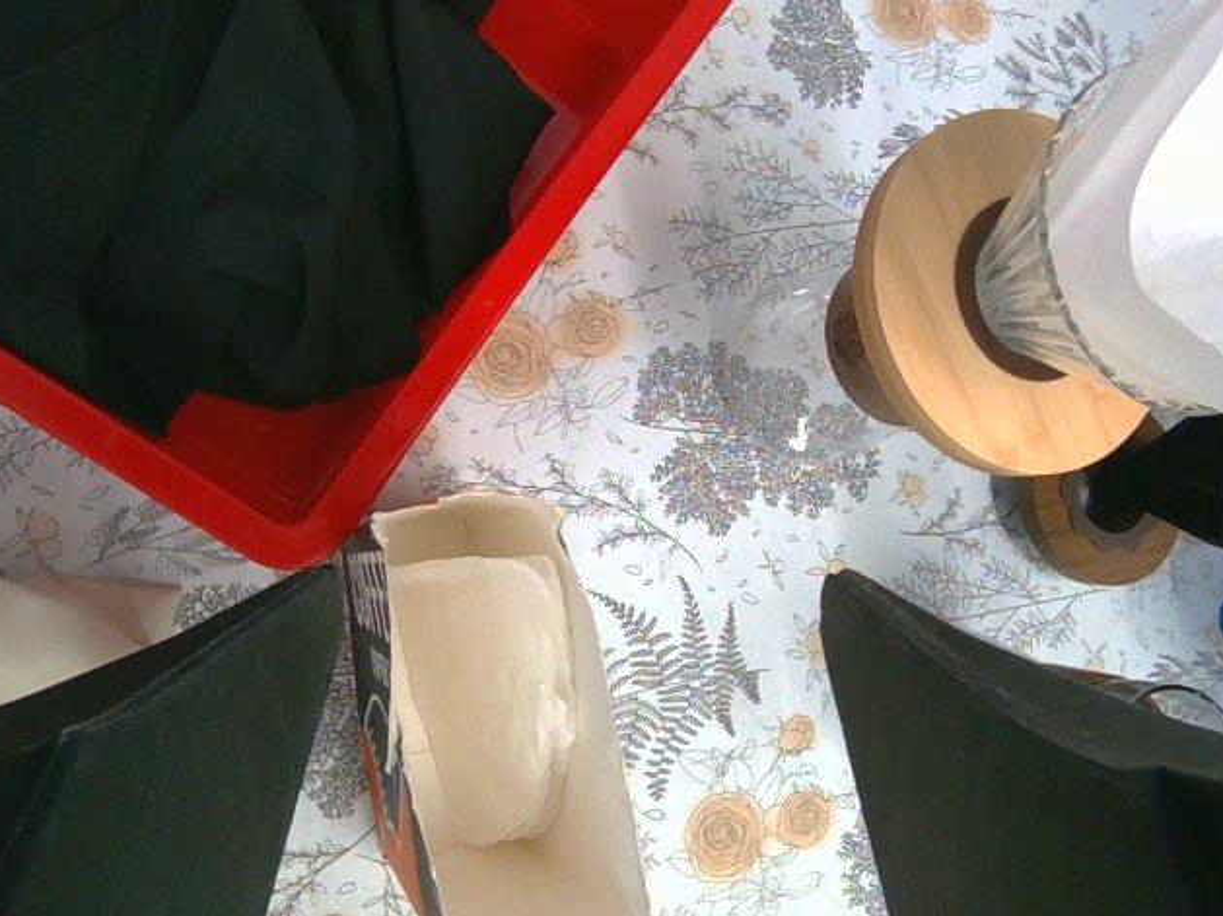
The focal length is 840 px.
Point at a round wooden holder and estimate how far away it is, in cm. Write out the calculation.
Position in the image: (1023, 419)
Endpoints: (912, 149), (1017, 475)
Size in pixels = √((1017 - 912)² + (475 - 149)²) = 342 px
True size ≈ 10.7 cm
Distance = focal length × true size / size in pixels = 840 × 10.7 / 342 = 26.3 cm
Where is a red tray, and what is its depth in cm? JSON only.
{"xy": [267, 475], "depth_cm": 32.8}
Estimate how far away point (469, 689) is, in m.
0.23
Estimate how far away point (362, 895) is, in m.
0.33
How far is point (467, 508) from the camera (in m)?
0.23
